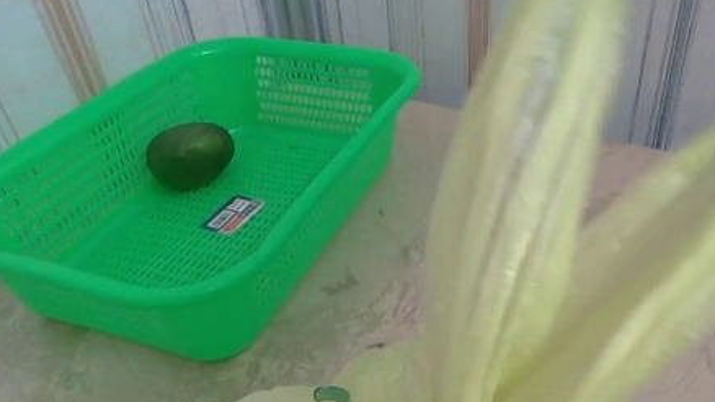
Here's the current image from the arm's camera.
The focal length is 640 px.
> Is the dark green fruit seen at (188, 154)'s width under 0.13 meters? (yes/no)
yes
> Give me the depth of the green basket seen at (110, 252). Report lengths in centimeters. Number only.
54.4
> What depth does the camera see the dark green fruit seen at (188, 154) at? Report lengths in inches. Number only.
22.9
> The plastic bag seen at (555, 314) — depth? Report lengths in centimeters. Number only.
9.2
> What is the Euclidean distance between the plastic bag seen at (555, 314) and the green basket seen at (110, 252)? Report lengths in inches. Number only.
21.4
